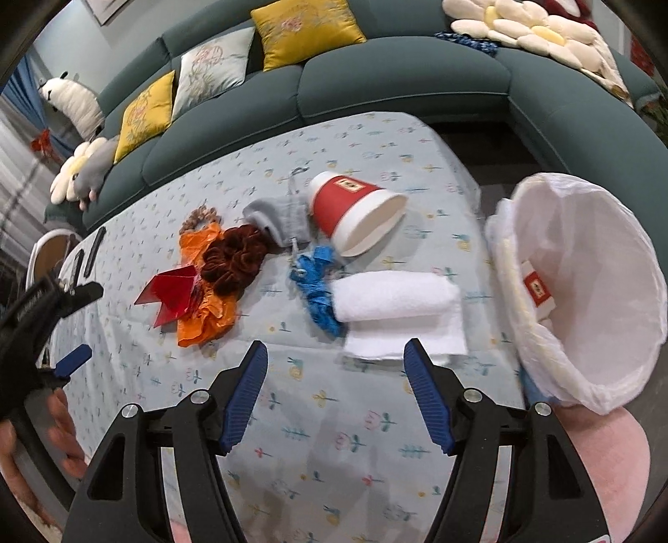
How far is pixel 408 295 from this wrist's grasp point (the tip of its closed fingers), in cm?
8.3

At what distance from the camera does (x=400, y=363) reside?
0.20 m

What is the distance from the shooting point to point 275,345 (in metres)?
0.23

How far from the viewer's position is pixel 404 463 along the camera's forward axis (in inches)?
6.24

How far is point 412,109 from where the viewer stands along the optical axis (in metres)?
0.65

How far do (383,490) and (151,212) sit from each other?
23.00 inches

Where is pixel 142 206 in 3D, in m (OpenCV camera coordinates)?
(-0.439, -0.169, 0.452)

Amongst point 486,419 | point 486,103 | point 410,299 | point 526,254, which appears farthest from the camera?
point 486,103

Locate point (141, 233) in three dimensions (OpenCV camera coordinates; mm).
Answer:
(-385, -95, 401)

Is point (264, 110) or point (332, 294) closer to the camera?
point (332, 294)

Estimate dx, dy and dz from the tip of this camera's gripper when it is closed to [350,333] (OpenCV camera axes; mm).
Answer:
(11, 7, 82)

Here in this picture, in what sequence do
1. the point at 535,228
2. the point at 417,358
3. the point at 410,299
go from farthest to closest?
the point at 535,228 > the point at 410,299 > the point at 417,358

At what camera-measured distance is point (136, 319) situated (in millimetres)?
303

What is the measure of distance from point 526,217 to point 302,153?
31.9 cm

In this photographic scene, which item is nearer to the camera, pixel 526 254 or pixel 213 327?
pixel 213 327

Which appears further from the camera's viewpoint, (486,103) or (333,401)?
(486,103)

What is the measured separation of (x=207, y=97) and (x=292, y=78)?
0.40 m

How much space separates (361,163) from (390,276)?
0.18m

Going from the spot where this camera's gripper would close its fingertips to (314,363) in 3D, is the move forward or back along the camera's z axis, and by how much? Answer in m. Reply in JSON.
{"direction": "forward", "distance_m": 0.085}

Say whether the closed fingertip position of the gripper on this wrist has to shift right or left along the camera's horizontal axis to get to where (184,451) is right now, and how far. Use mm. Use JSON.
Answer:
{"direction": "left", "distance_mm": 43}

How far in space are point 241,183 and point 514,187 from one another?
2.926 feet

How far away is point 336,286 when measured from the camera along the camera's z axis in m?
0.22

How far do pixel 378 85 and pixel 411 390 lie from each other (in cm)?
76.6

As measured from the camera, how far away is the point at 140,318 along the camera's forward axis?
30.0 cm

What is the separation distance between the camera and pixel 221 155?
0.76m

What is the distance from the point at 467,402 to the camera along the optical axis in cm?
7.1

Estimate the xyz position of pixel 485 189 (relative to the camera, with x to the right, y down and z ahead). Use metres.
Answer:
(0.523, -0.321, 0.758)
